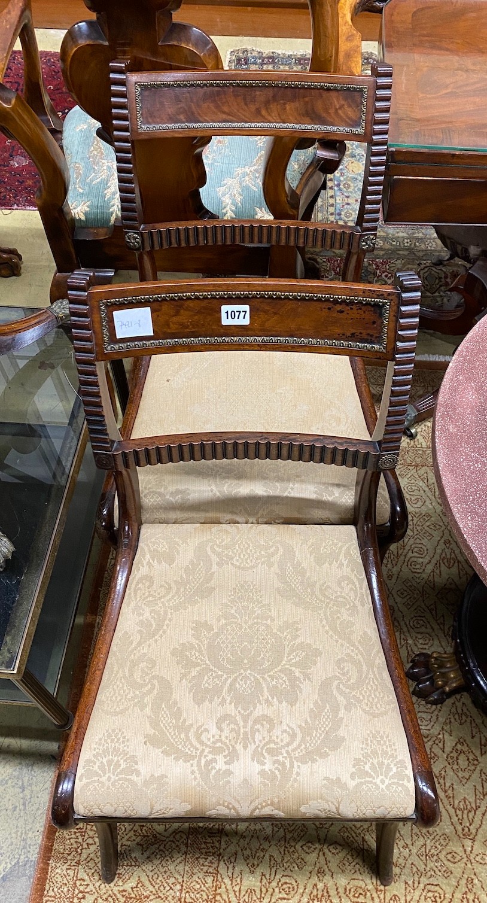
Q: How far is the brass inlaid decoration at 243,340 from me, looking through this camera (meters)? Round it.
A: It's about 1.3 metres away.
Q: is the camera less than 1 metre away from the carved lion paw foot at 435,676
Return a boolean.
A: False
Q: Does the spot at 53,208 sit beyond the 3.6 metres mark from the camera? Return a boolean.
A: False
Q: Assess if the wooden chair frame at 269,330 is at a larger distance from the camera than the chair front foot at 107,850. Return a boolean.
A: False
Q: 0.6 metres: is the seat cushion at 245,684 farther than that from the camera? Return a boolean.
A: True
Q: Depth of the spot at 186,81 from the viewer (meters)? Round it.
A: Close to 1.4 metres.
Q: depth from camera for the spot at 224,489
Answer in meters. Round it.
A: It's 1.5 metres away.
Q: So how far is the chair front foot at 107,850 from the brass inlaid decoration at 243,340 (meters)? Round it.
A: Around 0.8 metres.
